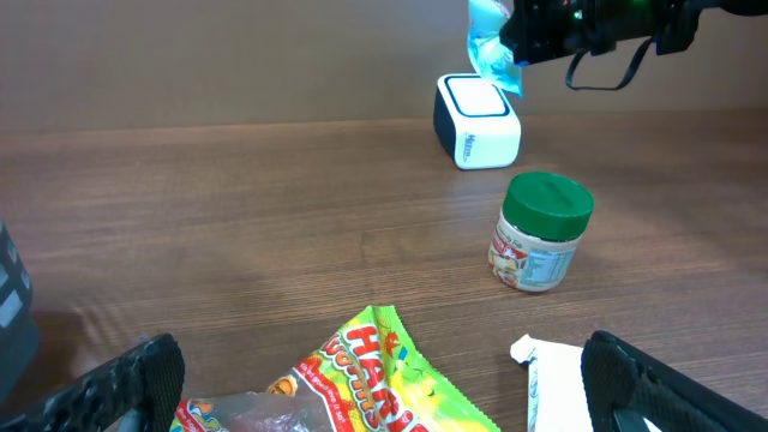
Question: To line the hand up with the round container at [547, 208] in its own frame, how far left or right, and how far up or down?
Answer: Right: 4.8 inches, down: 2.0 inches.

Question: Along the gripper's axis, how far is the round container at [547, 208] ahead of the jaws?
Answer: 7.7 inches.

